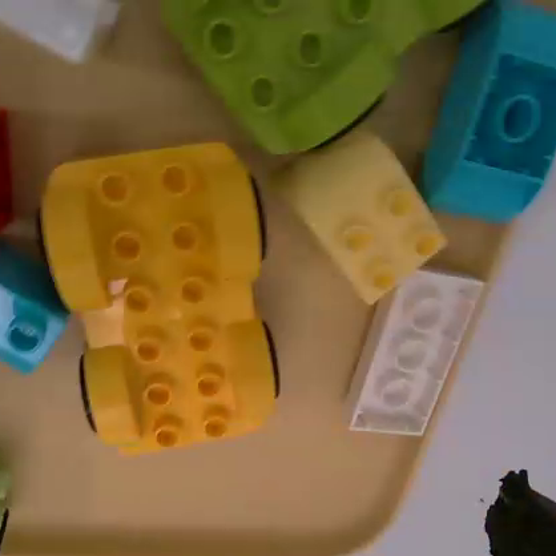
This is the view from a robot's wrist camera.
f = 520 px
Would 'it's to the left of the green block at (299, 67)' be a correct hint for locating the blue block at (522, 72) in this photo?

no

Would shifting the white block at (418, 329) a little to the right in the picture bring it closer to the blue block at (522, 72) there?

yes

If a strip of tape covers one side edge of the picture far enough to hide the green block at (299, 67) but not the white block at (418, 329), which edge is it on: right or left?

left

